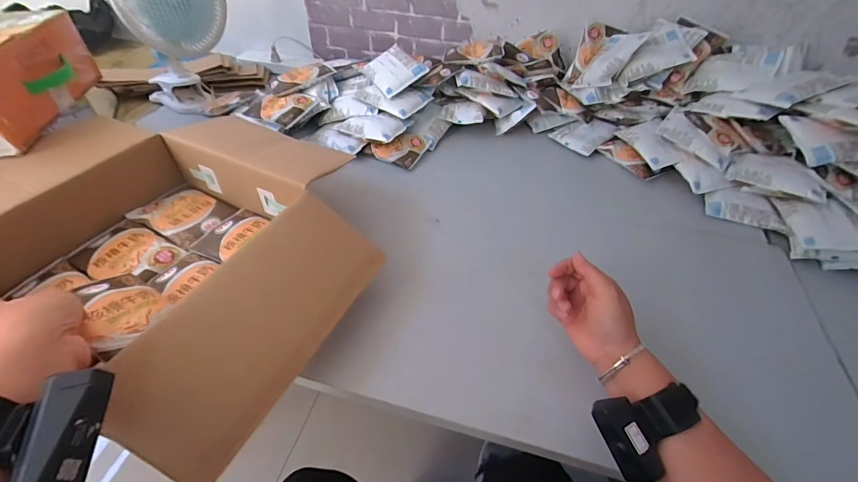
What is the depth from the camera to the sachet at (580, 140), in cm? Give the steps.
Opposite edges: (548, 136), (620, 129)
True size across the view ≈ 15.1 cm
Apparent size = √((620 − 548)² + (136 − 129)²) = 72 px
Focal length ≈ 390 px
Depth = focal length × true size ÷ apparent size = 390 × 15.1 ÷ 72 = 81.8 cm
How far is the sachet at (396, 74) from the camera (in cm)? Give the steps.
Opposite edges: (381, 91), (421, 62)
True size across the view ≈ 10.0 cm
Apparent size = √((421 − 381)² + (91 − 62)²) = 49 px
Depth = focal length × true size ÷ apparent size = 390 × 10.0 ÷ 49 = 79.6 cm
